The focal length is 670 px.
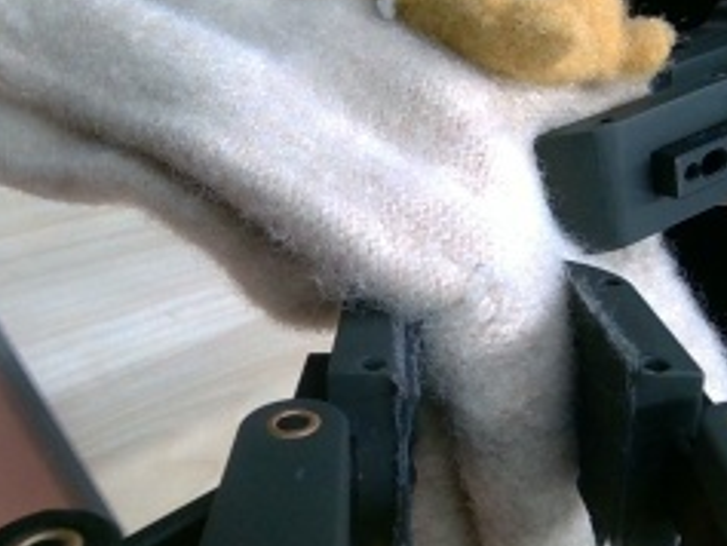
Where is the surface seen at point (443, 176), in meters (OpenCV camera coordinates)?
(0.014, -0.016, 0.111)

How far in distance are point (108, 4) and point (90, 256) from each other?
232mm

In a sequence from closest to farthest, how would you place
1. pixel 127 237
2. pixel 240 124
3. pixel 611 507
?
pixel 611 507, pixel 240 124, pixel 127 237

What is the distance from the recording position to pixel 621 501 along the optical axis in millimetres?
73

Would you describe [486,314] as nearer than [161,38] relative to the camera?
Yes

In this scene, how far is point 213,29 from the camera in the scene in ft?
0.386

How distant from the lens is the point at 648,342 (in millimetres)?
74

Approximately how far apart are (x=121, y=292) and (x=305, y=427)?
273 mm

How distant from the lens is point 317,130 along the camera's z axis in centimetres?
11.2

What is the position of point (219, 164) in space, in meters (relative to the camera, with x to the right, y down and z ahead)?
(-0.022, -0.017, 0.108)

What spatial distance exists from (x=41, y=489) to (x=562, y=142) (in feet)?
0.563

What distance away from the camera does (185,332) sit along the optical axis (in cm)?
32.8

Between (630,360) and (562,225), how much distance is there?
0.179 ft

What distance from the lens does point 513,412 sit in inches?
3.39

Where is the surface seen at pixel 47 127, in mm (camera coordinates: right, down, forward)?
(-55, -26, 122)

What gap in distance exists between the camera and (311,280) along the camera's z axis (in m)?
0.096

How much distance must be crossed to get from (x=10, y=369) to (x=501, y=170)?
148mm

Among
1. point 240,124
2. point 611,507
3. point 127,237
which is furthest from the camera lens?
point 127,237

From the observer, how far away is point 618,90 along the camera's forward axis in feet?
0.423

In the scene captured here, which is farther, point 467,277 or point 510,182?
point 510,182

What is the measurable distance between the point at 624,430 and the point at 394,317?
3.2 cm

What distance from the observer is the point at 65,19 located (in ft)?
0.363

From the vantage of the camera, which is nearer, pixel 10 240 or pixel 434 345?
pixel 434 345
